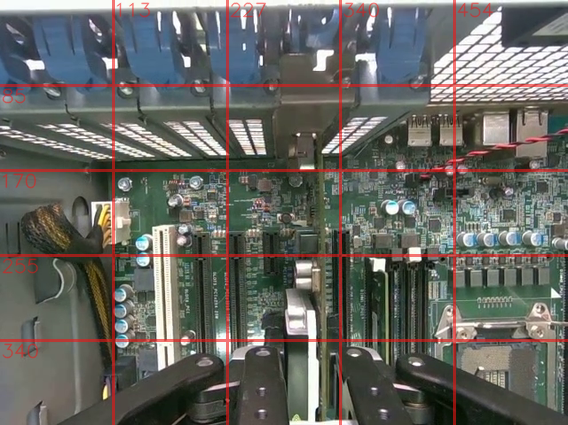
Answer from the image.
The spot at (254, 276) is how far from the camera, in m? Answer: 0.209 m
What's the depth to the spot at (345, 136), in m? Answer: 0.148 m
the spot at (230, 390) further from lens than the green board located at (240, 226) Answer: no
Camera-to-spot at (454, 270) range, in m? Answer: 0.208 m
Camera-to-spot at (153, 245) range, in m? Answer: 0.195 m
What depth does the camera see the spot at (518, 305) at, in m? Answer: 0.213 m
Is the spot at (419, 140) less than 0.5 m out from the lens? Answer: yes
